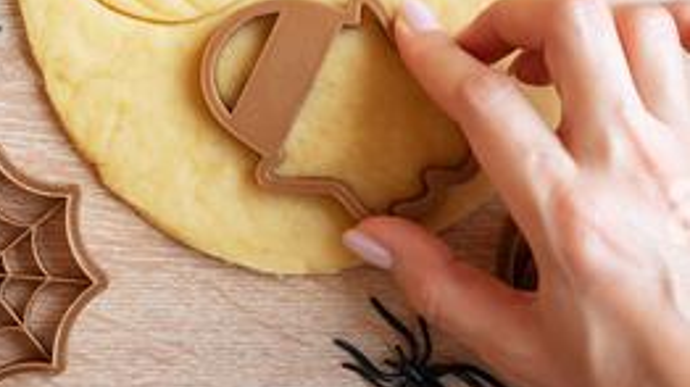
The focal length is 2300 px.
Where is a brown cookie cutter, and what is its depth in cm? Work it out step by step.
Position in the image: (293, 90)
Endpoints: (235, 14), (412, 217)
Size in pixels = sqrt((412 - 235)**2 + (217 - 14)**2) = 269 px
Physical size ~ 9.0 cm
Depth = focal length * physical size / size in pixels = 2300 * 9.0 / 269 = 77.0 cm
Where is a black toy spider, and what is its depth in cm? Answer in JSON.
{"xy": [417, 377], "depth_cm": 76.8}
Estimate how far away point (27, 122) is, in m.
0.784
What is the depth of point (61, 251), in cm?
77.8
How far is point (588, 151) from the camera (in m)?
0.721
